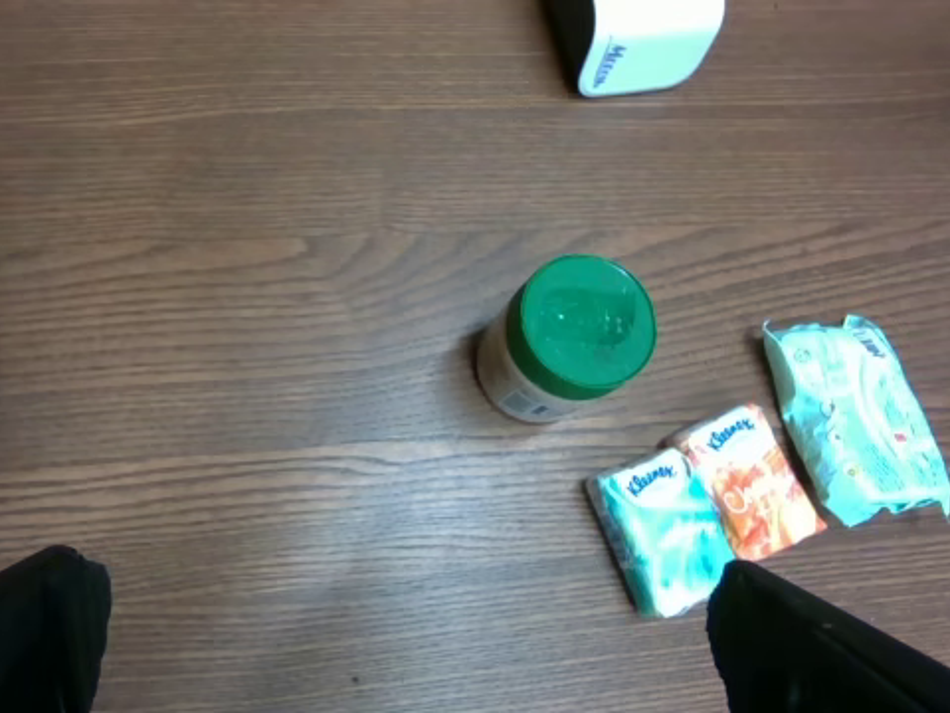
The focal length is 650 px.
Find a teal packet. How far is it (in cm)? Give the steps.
Position in the image: (859, 426)
Edge pixels: (810, 325), (898, 511)
Apparent size = sqrt((898 - 810)^2 + (511 - 325)^2) = 206 px
True size ≈ 11.2 cm
Depth = focal length * true size / apparent size = 650 * 11.2 / 206 = 35.3 cm
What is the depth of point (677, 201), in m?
0.418
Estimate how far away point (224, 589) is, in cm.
31.8
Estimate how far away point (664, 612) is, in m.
0.317
